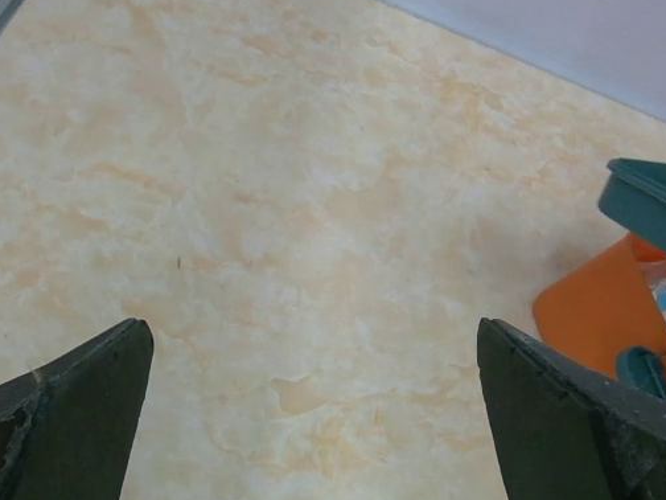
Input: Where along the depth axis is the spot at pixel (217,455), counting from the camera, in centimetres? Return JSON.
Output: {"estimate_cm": 38}
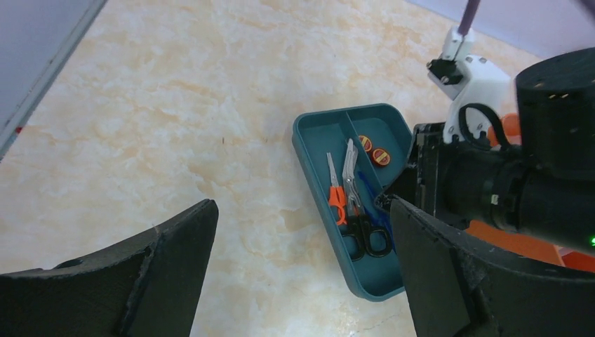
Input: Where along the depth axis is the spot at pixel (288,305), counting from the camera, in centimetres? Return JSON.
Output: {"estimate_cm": 34}
